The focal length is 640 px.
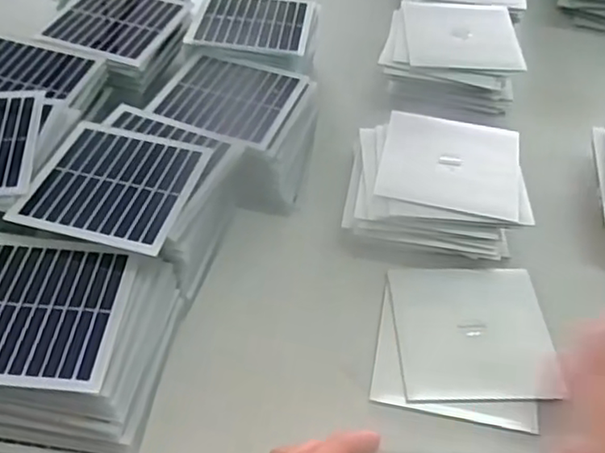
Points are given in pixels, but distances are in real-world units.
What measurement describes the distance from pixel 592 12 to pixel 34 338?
56.6 cm

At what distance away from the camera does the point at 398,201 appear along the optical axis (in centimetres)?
40.4

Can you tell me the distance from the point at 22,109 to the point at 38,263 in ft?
0.379

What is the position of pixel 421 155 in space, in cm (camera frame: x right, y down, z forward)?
(8.0, -4.7, 43.2)

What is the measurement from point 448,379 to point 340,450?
11.0cm

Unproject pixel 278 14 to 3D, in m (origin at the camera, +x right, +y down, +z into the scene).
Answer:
(-0.019, -0.172, 0.523)

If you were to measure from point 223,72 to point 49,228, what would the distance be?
0.185 m

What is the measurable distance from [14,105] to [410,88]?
29.9cm

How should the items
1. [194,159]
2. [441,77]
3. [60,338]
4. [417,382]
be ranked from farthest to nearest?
[441,77]
[194,159]
[417,382]
[60,338]

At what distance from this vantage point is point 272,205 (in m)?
0.428

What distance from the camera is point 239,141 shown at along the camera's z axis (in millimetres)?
416

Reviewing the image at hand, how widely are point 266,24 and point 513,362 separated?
12.56 inches

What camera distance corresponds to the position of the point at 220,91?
463 millimetres

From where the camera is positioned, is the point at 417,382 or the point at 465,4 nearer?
the point at 417,382

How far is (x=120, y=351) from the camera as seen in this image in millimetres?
320

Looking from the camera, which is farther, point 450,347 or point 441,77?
point 441,77

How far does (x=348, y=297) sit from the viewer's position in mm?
395

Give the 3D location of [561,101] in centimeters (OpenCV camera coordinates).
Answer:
(23.7, -11.4, 58.9)

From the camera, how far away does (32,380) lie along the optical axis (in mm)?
304

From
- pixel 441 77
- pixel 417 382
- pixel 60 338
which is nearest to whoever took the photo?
pixel 60 338

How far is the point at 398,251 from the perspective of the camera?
40.9cm

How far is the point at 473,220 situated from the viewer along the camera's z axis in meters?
0.400

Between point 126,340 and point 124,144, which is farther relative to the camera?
point 124,144
